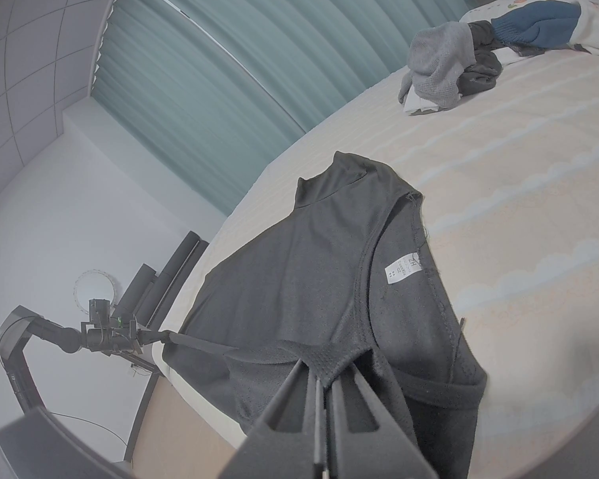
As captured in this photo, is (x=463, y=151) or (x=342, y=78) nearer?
(x=463, y=151)

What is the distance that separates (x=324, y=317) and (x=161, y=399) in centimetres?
221.9

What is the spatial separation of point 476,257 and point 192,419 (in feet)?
5.114

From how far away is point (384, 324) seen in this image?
0.135 metres

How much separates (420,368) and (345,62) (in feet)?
5.385

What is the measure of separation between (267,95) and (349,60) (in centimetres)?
67.6

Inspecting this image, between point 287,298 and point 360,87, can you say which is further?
point 360,87

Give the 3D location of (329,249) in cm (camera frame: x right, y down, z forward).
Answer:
(3.6, 1.2, 24.7)

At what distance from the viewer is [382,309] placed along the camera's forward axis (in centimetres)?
14.6

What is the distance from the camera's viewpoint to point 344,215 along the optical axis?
0.882 ft

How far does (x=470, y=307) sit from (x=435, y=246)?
61mm

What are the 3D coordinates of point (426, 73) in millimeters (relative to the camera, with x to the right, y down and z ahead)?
(215, -297, 258)

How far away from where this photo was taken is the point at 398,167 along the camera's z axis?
0.258m

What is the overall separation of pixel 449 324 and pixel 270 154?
1.972m

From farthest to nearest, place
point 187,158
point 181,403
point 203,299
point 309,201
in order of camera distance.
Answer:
point 187,158 > point 181,403 > point 203,299 > point 309,201

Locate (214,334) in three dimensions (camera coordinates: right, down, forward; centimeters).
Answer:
(-14.8, 16.1, 32.0)

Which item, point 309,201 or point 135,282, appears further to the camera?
point 135,282

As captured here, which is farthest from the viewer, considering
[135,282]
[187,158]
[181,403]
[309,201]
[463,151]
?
[187,158]

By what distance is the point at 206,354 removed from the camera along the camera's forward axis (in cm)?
29.2

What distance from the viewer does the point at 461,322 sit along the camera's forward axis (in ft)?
0.322

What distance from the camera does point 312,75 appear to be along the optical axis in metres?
1.235

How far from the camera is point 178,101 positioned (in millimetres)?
1584

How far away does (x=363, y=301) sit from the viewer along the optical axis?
0.164 meters
